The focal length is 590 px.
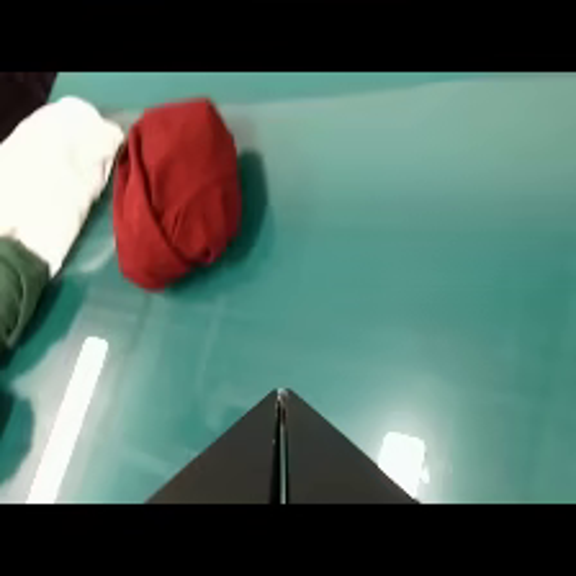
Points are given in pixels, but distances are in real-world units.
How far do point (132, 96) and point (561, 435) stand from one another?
0.718 m

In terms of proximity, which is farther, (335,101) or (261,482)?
(335,101)

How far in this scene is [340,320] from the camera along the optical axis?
56.6 centimetres

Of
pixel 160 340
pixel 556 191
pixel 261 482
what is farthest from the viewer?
pixel 160 340

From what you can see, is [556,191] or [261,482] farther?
[556,191]

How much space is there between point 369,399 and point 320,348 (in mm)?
72

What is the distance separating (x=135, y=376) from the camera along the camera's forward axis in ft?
2.265

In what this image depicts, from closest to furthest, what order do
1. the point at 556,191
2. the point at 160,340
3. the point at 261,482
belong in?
the point at 261,482, the point at 556,191, the point at 160,340

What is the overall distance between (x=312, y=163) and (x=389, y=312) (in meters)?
0.207

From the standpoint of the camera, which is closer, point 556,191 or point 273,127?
point 556,191

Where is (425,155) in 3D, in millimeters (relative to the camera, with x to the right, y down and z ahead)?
(172, -161, 576)

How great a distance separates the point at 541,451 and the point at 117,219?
0.463m

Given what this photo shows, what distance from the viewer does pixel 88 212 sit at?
83.2 cm

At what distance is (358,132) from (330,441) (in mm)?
556

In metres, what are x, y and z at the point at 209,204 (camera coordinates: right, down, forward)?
(-0.040, -0.117, 0.593)

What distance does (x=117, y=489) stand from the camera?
650 millimetres

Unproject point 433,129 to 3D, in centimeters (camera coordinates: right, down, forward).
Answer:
(18.1, -18.8, 58.2)

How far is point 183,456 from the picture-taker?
61.5cm

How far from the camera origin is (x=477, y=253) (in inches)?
20.32

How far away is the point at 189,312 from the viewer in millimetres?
677

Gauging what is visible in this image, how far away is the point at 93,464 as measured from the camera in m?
0.680

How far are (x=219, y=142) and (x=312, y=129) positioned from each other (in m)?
0.125

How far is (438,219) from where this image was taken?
546mm
